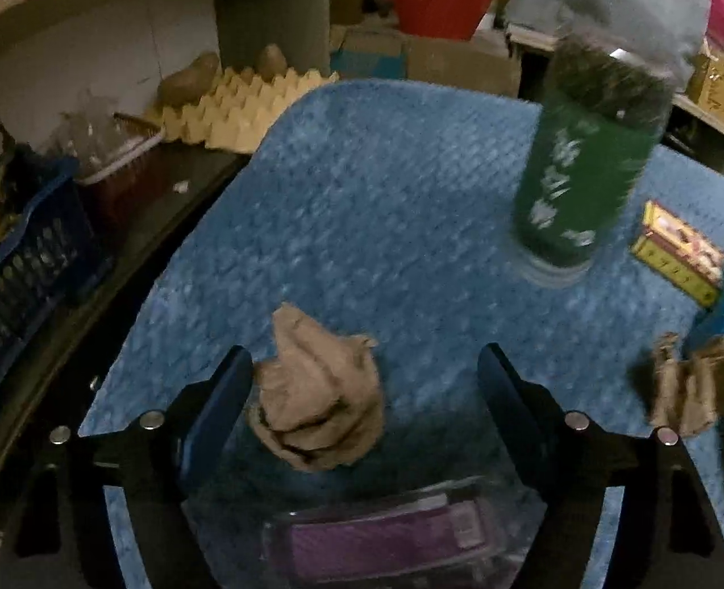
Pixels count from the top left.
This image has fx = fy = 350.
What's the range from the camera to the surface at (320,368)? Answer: About 10.2 cm.
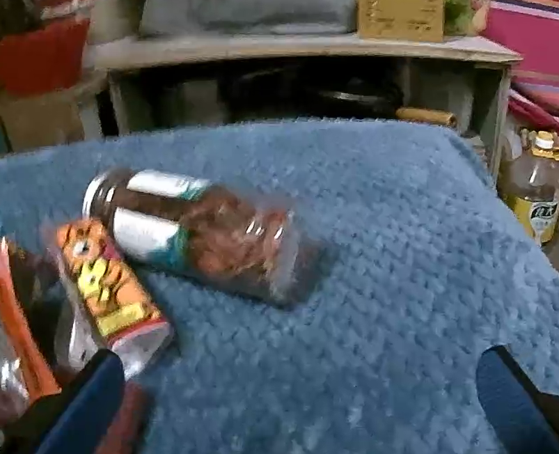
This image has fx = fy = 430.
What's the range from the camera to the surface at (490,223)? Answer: About 26.2 cm.
